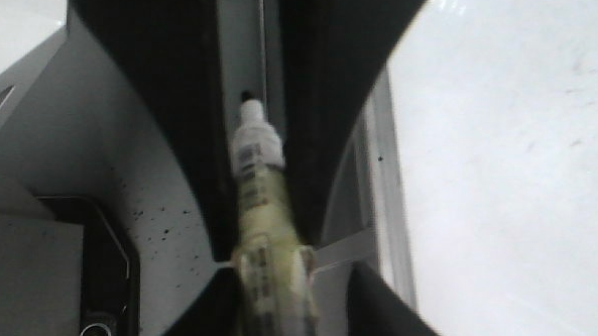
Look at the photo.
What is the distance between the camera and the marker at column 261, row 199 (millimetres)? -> 112 mm
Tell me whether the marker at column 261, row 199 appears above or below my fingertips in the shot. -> above
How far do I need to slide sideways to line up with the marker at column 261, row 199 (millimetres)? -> 9 mm to the left
